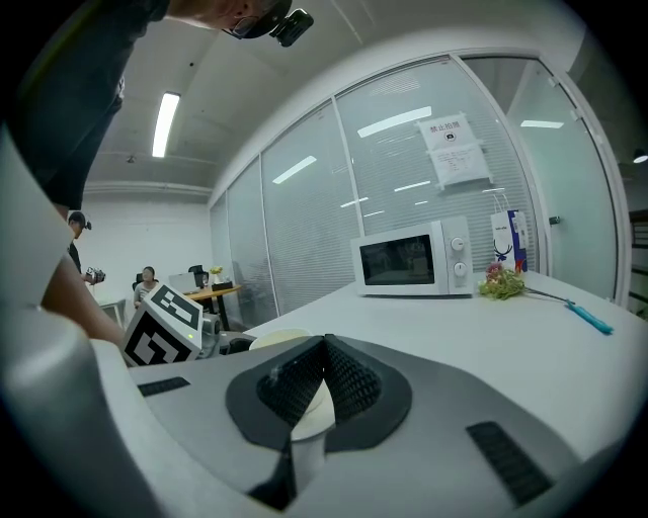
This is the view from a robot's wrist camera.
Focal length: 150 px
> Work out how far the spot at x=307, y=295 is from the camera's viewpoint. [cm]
It's roughly 136cm from the lens.
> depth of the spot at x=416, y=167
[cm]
The camera is 75cm from the spot at x=416, y=167.
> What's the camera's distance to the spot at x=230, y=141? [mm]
Depth: 2159mm.
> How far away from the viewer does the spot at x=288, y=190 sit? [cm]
137cm from the camera.
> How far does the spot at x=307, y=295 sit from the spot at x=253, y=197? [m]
Close to 1.37m.
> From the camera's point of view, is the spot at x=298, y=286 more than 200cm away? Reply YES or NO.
NO
